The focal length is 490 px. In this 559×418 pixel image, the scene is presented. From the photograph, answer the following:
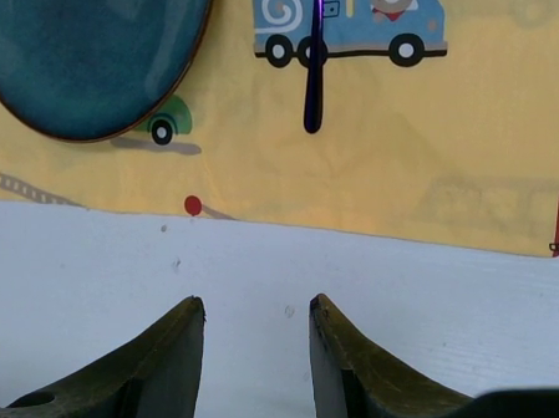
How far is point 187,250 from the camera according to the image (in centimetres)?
34.6

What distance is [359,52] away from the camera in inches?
11.27

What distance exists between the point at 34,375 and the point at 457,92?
0.41 metres

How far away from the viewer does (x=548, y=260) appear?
0.26m

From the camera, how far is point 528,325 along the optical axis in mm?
269

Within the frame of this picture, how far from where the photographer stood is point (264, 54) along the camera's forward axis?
0.31 meters

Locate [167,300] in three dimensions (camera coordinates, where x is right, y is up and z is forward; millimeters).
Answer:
(-83, -67, 357)

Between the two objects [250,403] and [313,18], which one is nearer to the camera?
[313,18]

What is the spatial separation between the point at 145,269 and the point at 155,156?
3.32 inches

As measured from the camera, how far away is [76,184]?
37.4 centimetres

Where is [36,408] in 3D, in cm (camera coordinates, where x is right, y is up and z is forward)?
(-3.4, -2.8, 6.6)

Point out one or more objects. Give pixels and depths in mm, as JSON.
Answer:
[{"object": "plate", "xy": [85, 27], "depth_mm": 348}]

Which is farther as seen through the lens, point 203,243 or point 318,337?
point 203,243

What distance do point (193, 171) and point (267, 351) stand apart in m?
0.13

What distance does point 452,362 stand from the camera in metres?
0.29

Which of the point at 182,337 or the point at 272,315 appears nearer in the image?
the point at 182,337

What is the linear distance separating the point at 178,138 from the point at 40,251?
165mm

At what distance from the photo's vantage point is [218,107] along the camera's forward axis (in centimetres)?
32.4
